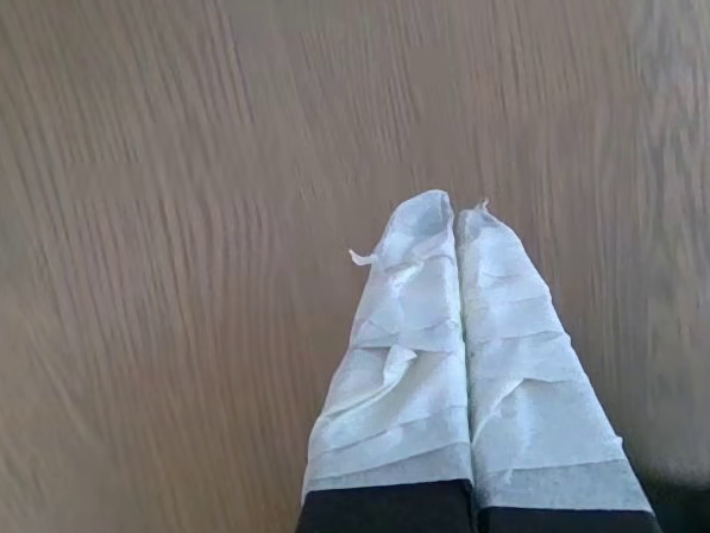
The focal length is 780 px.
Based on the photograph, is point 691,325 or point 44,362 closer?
point 44,362

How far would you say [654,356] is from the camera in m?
0.609

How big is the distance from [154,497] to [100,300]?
131mm

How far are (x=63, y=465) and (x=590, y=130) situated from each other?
1.286 ft

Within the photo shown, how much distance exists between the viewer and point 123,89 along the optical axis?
1.306 feet

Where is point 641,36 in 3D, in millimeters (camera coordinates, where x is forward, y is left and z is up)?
(513, -193, 155)

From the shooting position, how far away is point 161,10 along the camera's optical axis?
394 millimetres

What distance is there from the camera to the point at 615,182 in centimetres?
54.1

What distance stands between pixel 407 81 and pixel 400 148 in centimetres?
4.0

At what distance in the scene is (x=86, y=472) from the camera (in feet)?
1.473

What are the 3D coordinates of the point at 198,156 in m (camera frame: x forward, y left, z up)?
(0.423, 0.085, 0.060)

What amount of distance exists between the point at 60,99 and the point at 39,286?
9.8cm

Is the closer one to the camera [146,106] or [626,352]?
[146,106]

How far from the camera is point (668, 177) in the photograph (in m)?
0.560

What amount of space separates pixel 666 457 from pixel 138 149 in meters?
0.505

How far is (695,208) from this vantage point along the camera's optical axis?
1.901 ft

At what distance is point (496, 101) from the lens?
0.485 metres

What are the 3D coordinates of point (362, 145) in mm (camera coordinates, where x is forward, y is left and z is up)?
(458, -4, 71)

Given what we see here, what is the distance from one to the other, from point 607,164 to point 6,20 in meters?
0.382

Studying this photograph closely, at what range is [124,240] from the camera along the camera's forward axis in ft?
1.379
